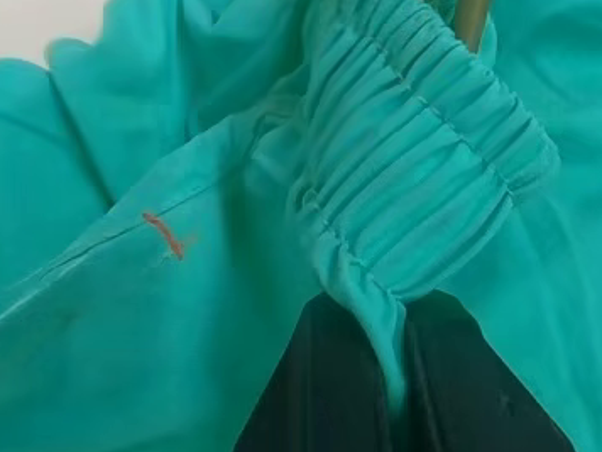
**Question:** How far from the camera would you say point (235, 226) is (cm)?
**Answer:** roughly 11.2 centimetres

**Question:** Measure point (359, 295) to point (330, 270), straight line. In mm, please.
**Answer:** roughly 5 millimetres

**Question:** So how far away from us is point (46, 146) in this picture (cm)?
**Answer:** roughly 14.3 centimetres

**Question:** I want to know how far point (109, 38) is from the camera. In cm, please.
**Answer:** roughly 15.6 centimetres

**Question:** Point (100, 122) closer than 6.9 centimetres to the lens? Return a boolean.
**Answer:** false

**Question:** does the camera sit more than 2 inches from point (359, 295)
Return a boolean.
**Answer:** true

